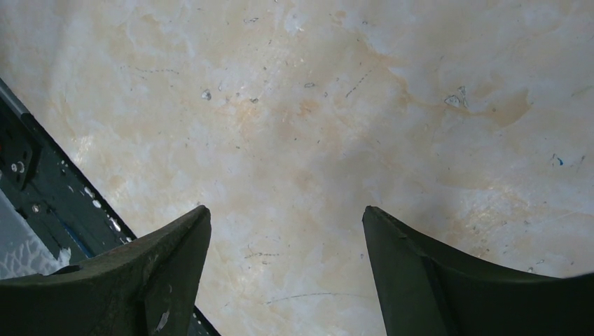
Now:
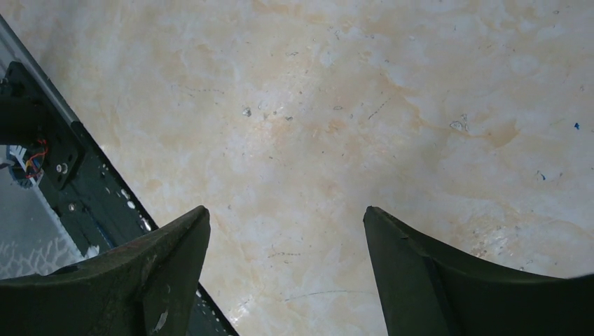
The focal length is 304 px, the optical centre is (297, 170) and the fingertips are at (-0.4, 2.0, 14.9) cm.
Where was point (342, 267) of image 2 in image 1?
[326, 268]
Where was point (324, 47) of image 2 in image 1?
[289, 10]
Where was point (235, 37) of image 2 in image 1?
[183, 3]
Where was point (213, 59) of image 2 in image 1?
[163, 32]
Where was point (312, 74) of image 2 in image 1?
[277, 44]
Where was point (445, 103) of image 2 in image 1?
[438, 74]
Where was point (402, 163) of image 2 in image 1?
[387, 149]
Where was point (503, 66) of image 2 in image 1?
[513, 21]
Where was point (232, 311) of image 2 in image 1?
[213, 314]
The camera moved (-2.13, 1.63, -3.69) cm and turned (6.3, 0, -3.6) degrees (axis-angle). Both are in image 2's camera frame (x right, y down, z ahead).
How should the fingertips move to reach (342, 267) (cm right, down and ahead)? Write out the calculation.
Match in image 1: (326, 268)
Lens distortion: small
Corrected for the turn = (326, 268) rotated by (-6.3, 0, 3.6) degrees = (320, 308)
Parallax in y = 308 − 267 = 41 px
Pixels from centre = 308 − 170 = 138 px
Depth = (focal length × move down − pixels from centre × move ahead) ÷ parallax = (304 × 1.63 − 138 × (-3.69)) ÷ 41 = (495.52 − (-509.22)) ÷ 41 = 1004.74 ÷ 41 = 24.5 cm
Right of the camera = (x − centre x) × depth ÷ focal length = (342 − 297) × 24.5 ÷ 304 = 3.6 cm
Down from the camera = (y − centre y) × depth ÷ focal length = (267 − 170) × 24.5 ÷ 304 = 7.8 cm
From the fingertips = (right, down, depth) − fingertips = (3.6, 7.8, 24.5) − (-0.4, 2.0, 14.9) = (4.0, 5.8, 9.6) cm
Between the fingers? no
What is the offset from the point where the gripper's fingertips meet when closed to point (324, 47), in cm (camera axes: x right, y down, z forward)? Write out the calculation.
Match in image 1: (289, 10)
Lens distortion: small
Corrected for the turn = (289, 10) rotated by (-6.3, 0, 3.6) degrees = (298, 50)
Parallax in x = 298 − 324 = -26 px
Pixels from centre = 298 − 297 = 1 px
Depth = (focal length × move right − pixels from centre × move ahead) ÷ parallax = (304 × (-2.13) − 1 × (-3.69)) ÷ (-26) = (-647.52 − (-3.69)) ÷ (-26) = -643.83 ÷ (-26) = 24.8 cm
Right of the camera = (x − centre x) × depth ÷ focal length = (324 − 297) × 24.8 ÷ 304 = 2.2 cm
Down from the camera = (y − centre y) × depth ÷ focal length = (47 − 170) × 24.8 ÷ 304 = -10.0 cm
From the fingertips = (right, down, depth) − fingertips = (2.2, -10.0, 24.8) − (-0.4, 2.0, 14.9) = (2.6, -12.0, 9.9) cm
Between the fingers? no
